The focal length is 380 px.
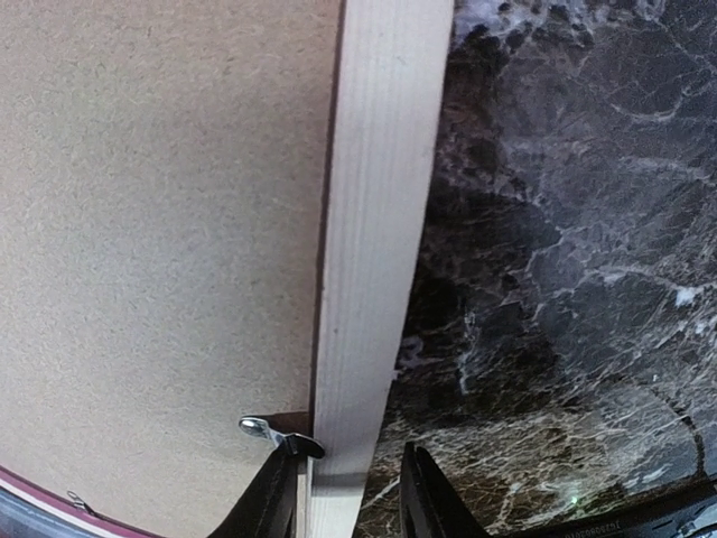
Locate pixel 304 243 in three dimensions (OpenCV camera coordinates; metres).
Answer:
(-0.009, -0.005, 0.073)

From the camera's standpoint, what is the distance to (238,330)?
3.24 inches

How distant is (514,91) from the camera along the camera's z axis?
0.063 metres

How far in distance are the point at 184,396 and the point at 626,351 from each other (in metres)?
0.125

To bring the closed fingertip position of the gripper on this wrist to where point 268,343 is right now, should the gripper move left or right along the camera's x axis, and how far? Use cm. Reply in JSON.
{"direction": "left", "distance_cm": 1.8}

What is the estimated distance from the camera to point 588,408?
0.100 m

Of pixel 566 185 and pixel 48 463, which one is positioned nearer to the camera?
pixel 566 185

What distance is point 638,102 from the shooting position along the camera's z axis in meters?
0.060

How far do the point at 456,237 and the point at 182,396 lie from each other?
0.080m

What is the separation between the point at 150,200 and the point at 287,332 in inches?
1.59

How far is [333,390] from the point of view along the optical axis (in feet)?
0.274

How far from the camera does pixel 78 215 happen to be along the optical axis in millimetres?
71

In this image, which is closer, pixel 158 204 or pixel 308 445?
pixel 158 204

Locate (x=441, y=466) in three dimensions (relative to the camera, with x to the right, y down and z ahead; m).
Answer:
(0.031, 0.066, 0.115)

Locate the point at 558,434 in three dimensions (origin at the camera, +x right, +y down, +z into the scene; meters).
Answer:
(0.070, 0.055, 0.106)

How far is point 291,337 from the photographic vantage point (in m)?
0.083

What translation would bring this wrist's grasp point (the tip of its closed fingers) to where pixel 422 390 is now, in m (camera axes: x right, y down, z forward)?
(0.019, -0.020, 0.004)

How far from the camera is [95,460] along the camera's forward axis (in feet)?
0.369

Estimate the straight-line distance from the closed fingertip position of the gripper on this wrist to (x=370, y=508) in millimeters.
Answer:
55

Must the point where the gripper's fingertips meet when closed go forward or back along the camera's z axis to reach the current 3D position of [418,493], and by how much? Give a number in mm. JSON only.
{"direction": "back", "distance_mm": 20}

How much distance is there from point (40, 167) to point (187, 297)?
0.048 m

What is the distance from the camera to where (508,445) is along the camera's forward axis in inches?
4.28

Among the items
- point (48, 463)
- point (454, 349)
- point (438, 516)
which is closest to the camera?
point (438, 516)

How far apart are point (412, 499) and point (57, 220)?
107mm

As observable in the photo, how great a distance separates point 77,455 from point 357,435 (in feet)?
0.380

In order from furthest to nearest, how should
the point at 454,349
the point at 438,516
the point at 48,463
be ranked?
the point at 48,463, the point at 454,349, the point at 438,516

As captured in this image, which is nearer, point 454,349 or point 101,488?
point 454,349
